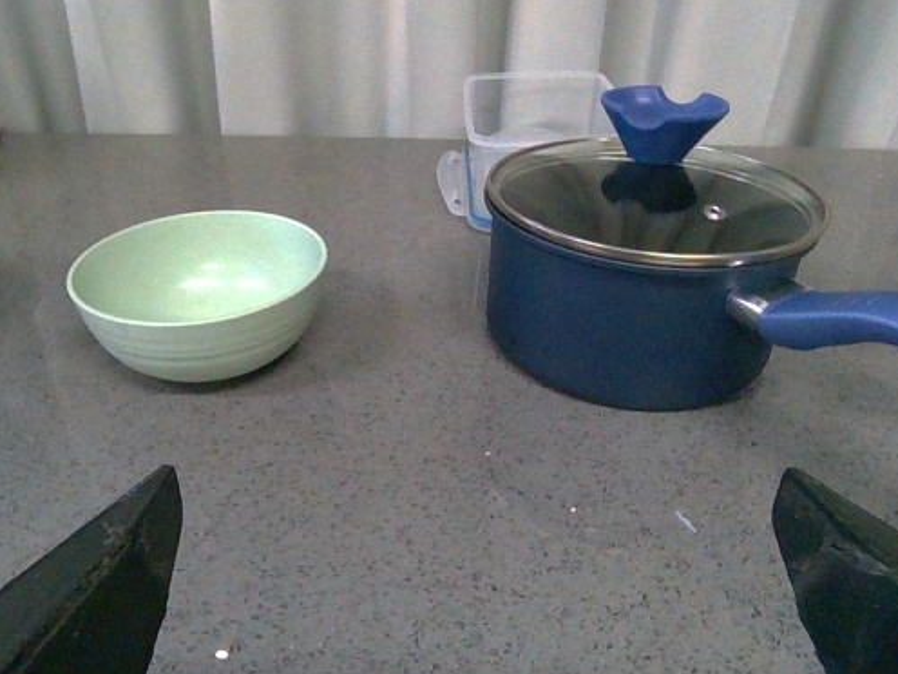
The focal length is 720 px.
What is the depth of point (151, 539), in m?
0.089
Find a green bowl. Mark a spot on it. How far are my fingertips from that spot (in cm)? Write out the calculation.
Where the fingertips would meet: at (461, 486), depth ≈ 10.0 cm
Green bowl: at (192, 296), depth ≈ 43.7 cm
Forward = object depth - fingertip depth = 43.7 - 10.0 = 33.7 cm
Right of the fingertips ≈ -13.6 cm
Down from the fingertips ≈ -3.9 cm
Distance = √(forward² + right² + down²) = √(33.7² + (-13.6)² + (-3.9)²) = 36.5 cm
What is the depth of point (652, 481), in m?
0.322
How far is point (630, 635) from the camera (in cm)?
25.5
